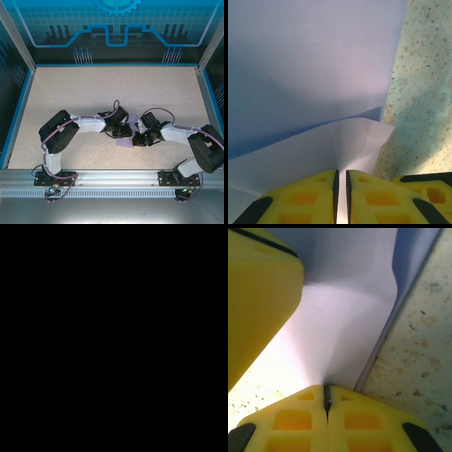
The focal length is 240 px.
Query: Determine whether the paper at <348, 284> is within 3.2 centimetres of the end-effector fingertips. Reply YES or NO.
Result: NO
